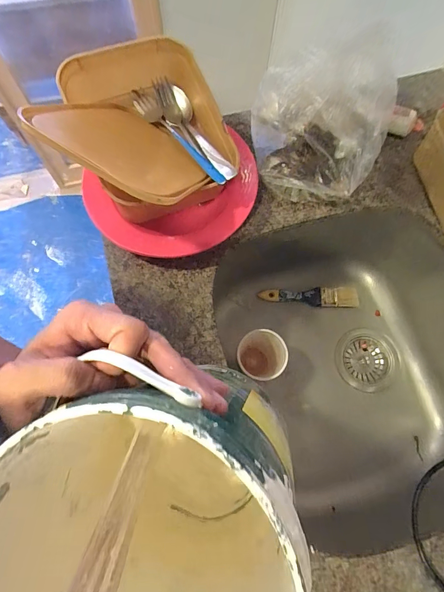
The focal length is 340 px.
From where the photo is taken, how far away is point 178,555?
0.968 feet

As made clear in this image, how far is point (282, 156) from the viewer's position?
0.46 meters

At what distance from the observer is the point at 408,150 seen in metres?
0.52

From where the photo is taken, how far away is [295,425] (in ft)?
1.89

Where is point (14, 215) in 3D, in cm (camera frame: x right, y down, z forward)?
(-95.1, -37.1, 157.7)

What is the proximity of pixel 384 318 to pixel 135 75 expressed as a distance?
1.896 feet

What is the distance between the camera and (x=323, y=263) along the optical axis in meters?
0.65

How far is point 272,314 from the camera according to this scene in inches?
25.28

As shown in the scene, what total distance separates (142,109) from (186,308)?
0.27 meters

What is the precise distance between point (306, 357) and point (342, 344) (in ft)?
0.24

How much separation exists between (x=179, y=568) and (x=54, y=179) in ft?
5.31

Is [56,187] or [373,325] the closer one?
[373,325]

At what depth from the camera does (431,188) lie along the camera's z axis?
18.99 inches

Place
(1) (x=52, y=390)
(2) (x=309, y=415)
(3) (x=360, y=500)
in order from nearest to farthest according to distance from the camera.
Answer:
(1) (x=52, y=390)
(3) (x=360, y=500)
(2) (x=309, y=415)

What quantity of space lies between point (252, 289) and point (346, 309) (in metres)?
0.18

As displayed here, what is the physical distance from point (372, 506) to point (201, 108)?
619mm

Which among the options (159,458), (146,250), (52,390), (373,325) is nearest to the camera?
(52,390)

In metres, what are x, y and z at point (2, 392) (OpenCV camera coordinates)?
(-0.110, 0.048, 0.173)

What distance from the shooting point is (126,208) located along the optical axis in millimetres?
412

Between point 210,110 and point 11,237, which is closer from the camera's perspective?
point 210,110

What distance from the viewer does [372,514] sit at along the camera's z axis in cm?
50.9

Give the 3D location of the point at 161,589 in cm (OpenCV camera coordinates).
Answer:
(-4.6, 22.2, 26.0)
